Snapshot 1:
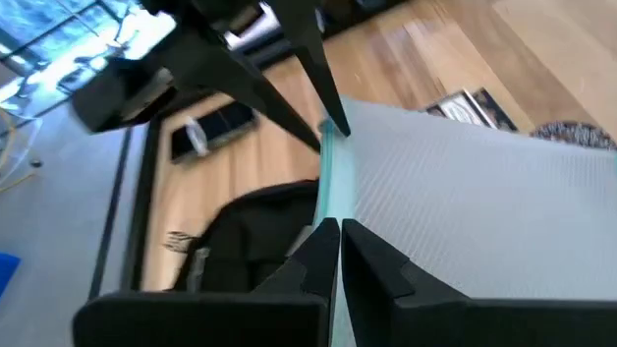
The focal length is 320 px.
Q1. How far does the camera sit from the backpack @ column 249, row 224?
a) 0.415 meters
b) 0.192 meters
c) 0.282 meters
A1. c) 0.282 meters

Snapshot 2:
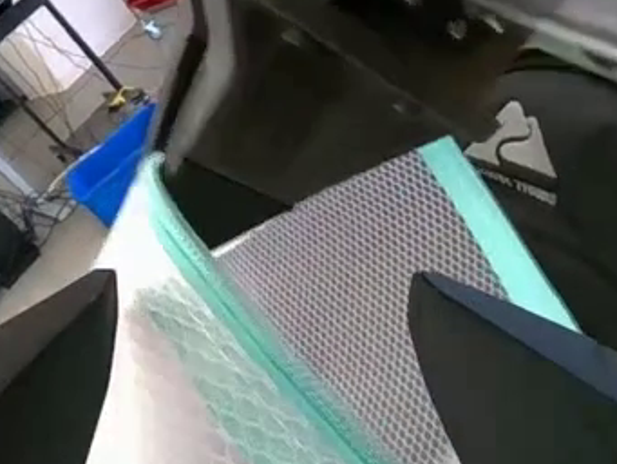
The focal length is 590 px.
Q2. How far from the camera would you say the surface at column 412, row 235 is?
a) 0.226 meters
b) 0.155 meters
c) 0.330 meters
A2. b) 0.155 meters

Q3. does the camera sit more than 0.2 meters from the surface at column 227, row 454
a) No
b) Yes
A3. a) No

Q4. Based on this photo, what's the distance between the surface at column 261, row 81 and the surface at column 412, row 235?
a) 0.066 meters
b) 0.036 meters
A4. a) 0.066 meters

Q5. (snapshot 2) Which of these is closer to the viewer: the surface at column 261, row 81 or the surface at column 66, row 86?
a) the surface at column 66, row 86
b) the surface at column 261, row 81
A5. b) the surface at column 261, row 81

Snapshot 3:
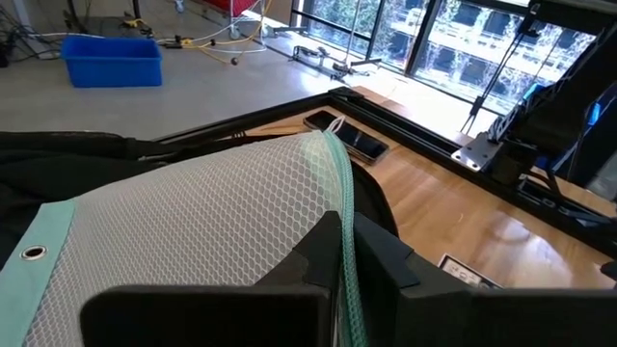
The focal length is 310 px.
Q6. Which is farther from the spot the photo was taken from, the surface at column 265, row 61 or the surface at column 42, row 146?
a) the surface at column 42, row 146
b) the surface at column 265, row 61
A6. b) the surface at column 265, row 61

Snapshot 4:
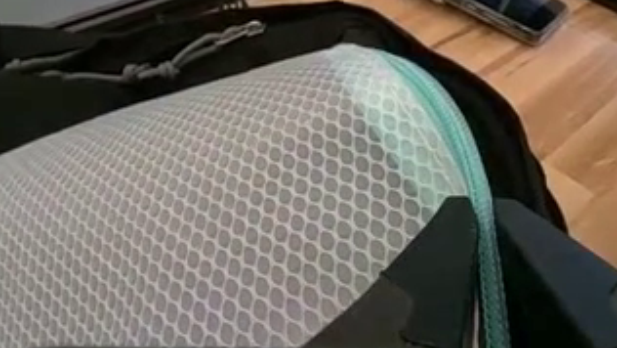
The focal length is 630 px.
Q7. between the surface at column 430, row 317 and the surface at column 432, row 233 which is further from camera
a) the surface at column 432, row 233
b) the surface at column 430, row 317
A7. a) the surface at column 432, row 233

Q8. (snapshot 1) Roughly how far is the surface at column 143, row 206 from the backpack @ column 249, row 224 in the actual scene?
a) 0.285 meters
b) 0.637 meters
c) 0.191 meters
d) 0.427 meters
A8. a) 0.285 meters

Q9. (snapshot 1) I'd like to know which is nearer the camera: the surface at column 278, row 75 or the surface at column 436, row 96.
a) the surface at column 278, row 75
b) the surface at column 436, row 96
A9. b) the surface at column 436, row 96

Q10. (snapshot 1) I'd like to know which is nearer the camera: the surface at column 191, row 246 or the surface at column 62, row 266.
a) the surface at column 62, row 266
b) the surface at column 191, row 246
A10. b) the surface at column 191, row 246

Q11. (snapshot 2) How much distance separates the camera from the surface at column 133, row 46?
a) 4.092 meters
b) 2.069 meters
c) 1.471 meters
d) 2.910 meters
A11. a) 4.092 meters

